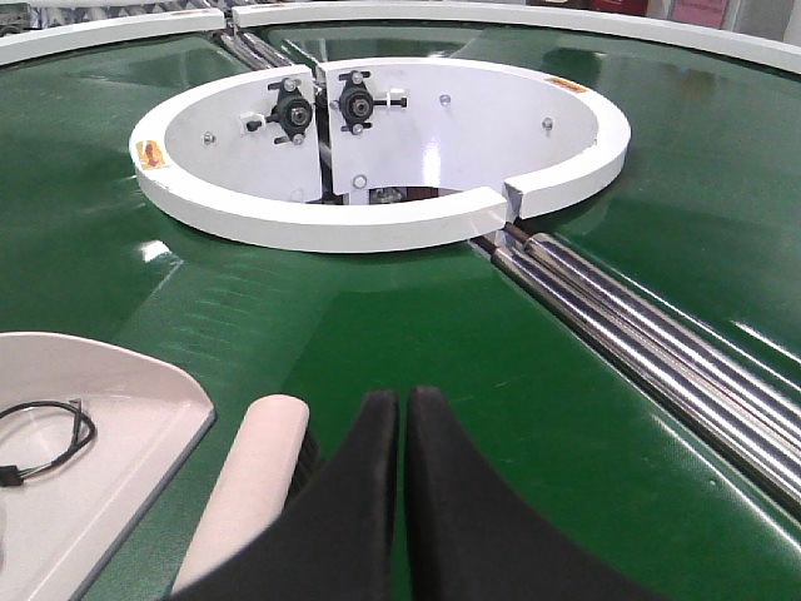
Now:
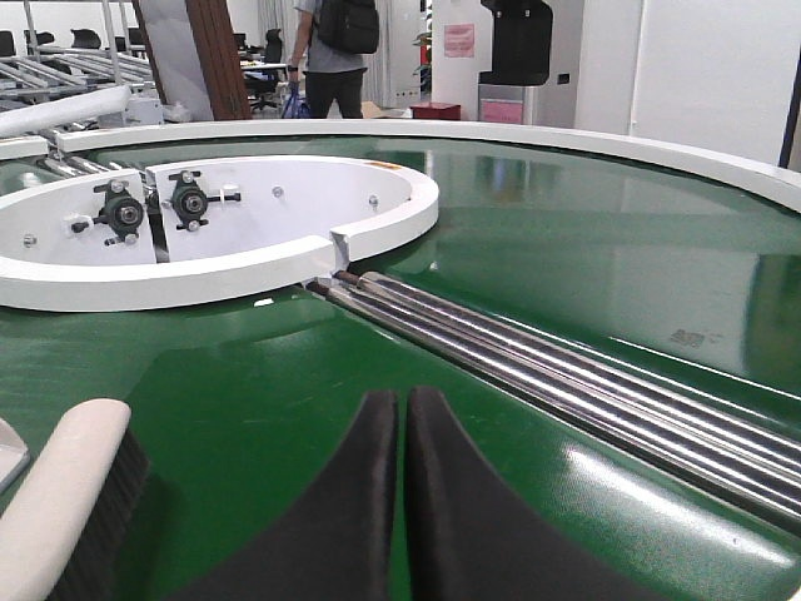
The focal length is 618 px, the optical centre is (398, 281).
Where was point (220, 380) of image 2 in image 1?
[385, 354]
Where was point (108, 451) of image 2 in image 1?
[290, 462]
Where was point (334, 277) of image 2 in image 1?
[501, 230]
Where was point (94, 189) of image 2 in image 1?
[268, 87]
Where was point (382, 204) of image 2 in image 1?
[559, 135]
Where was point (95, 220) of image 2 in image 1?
[268, 119]
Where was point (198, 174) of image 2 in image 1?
[367, 75]
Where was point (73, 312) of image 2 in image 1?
[250, 243]
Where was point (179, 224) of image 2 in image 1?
[344, 126]
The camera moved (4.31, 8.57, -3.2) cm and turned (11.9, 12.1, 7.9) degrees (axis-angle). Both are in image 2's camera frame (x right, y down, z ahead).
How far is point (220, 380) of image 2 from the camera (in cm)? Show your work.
In image 1: (385, 354)
Lens distortion: small
Corrected for the turn = (385, 354) rotated by (-11.9, -12.1, -7.9) degrees = (268, 504)
Parallax in y = 504 - 380 = 124 px
Pixels from centre = 504 - 281 = 223 px
Depth = (focal length × move down - pixels from centre × move ahead) / parallax = (618 × 8.57 - 223 × (-3.2)) / 124 = (5296.26 - (-713.6)) / 124 = 6009.86 / 124 = 48.5 cm
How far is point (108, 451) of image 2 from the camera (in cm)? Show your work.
In image 1: (290, 462)
Lens distortion: small
Corrected for the turn = (290, 462) rotated by (-11.9, -12.1, -7.9) degrees = (171, 655)
Parallax in y = 655 - 451 = 204 px
Pixels from centre = 655 - 281 = 374 px
Depth = (focal length × move down - pixels from centre × move ahead) / parallax = (618 × 8.57 - 374 × (-3.2)) / 204 = (5296.26 - (-1196.8)) / 204 = 6493.06 / 204 = 31.8 cm
